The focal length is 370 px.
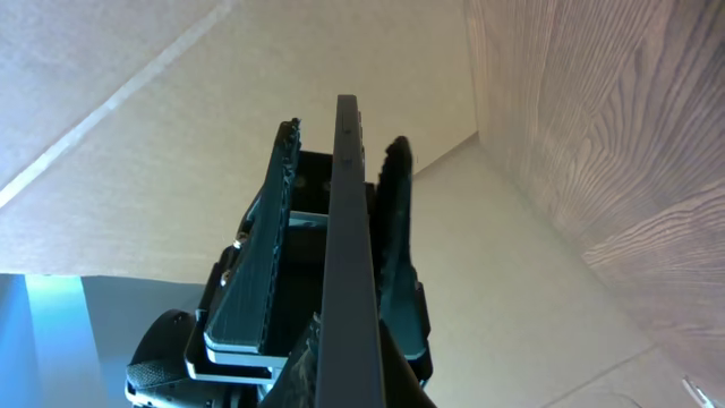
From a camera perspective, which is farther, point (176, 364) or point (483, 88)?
point (483, 88)

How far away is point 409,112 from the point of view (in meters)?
0.712

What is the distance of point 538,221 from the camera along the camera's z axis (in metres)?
0.879

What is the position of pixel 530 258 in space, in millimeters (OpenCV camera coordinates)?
(407, 134, 868)

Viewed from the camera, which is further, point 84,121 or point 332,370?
point 84,121

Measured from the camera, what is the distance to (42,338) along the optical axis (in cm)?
176.5

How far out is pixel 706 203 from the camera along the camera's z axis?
1.151ft

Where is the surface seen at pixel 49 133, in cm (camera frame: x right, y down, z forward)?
(-33.6, -7.5, 39.4)

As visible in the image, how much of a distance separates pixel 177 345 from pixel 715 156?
17.02 inches

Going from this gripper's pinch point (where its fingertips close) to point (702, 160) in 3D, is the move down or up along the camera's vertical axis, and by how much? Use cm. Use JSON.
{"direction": "up", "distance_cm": 7.2}

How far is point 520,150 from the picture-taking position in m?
0.723

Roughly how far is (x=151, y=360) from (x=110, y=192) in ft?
1.287

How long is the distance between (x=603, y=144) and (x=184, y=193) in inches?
23.40

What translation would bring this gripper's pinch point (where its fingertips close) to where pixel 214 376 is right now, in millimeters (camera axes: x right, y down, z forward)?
(-58, 35, 52)

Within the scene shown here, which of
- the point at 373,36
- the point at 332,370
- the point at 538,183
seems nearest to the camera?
the point at 332,370

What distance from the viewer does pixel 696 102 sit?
0.289 meters

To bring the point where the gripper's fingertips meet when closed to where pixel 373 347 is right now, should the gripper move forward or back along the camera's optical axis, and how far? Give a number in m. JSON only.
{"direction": "back", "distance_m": 0.030}

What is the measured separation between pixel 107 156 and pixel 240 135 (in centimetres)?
16.9

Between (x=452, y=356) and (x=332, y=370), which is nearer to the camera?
(x=332, y=370)

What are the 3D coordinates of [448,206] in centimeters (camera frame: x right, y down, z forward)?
(23.2, 1.2, 96.2)

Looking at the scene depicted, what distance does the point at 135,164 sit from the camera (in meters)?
0.487

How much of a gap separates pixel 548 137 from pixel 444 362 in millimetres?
584

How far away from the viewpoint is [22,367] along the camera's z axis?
5.644ft

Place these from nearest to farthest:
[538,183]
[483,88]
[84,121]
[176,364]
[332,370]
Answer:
[332,370]
[176,364]
[84,121]
[483,88]
[538,183]

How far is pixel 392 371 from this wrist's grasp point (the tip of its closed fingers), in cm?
3.1

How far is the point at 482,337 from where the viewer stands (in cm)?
86.7

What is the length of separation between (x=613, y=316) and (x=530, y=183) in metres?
0.336
